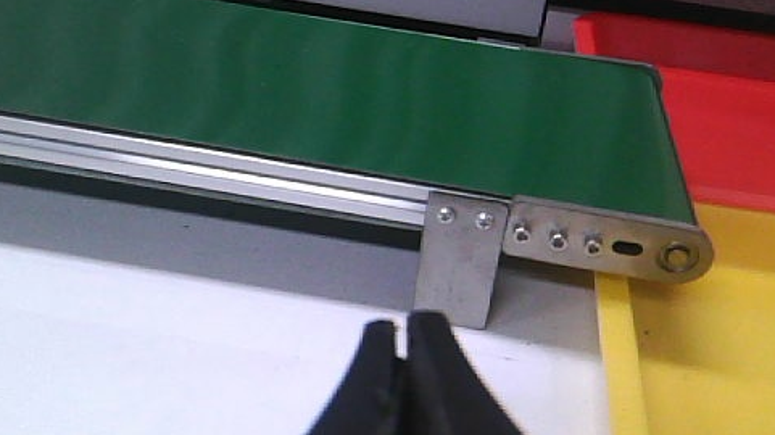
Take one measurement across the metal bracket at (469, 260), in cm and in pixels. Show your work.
True span ~ 3.3 cm
Edge pixels: (421, 252), (497, 266)
Apparent span = sqrt((497 - 421)**2 + (266 - 252)**2) = 77 px
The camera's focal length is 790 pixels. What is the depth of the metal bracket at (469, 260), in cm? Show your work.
Depth = focal length * true span / apparent span = 790 * 3.3 / 77 = 33.9 cm
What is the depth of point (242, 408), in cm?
30.5
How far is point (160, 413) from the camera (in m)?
0.300
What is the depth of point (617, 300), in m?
0.330
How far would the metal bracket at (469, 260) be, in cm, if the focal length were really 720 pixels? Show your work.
Depth = focal length * true span / apparent span = 720 * 3.3 / 77 = 30.9 cm
